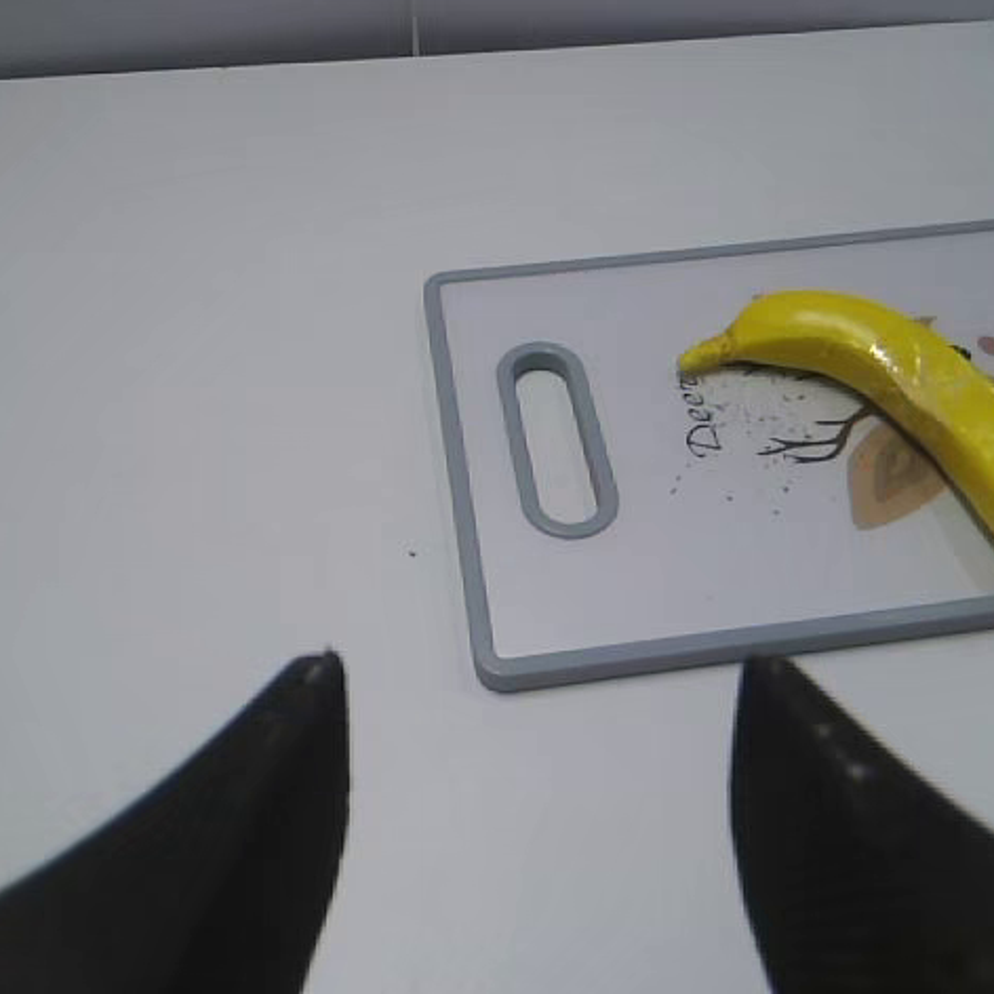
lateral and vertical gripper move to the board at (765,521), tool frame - 94 millimetres right, 96 millimetres down.
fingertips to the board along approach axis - 279 millimetres.
